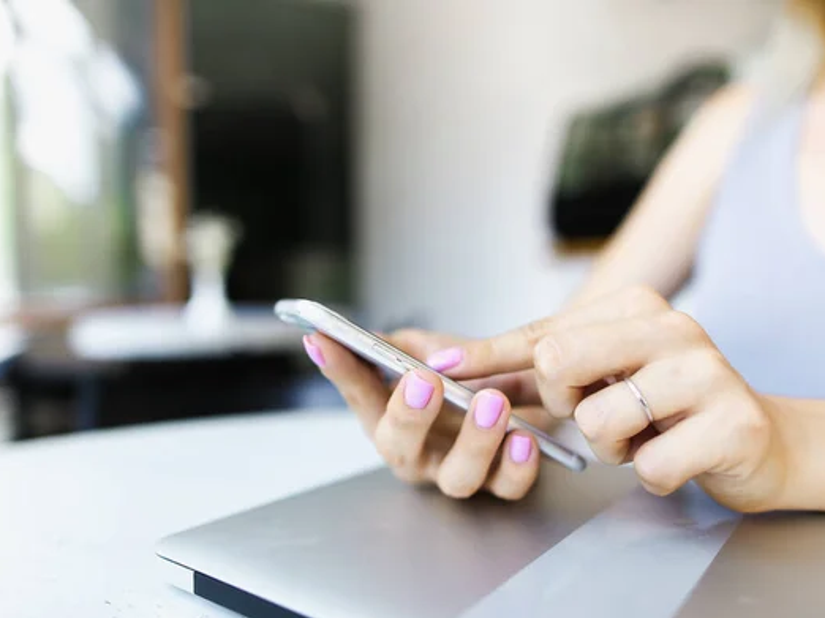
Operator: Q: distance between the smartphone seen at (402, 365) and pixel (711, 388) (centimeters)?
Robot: My estimate is 11.7 centimeters.
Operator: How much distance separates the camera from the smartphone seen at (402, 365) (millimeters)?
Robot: Roughly 396 millimeters.
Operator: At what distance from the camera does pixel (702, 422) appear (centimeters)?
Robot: Approximately 37.0 centimeters.
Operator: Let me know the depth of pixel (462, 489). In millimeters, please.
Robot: Approximately 418 millimeters.
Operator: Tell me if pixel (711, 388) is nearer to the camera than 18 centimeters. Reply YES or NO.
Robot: NO
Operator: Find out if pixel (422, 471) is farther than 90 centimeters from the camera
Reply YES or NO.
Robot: NO
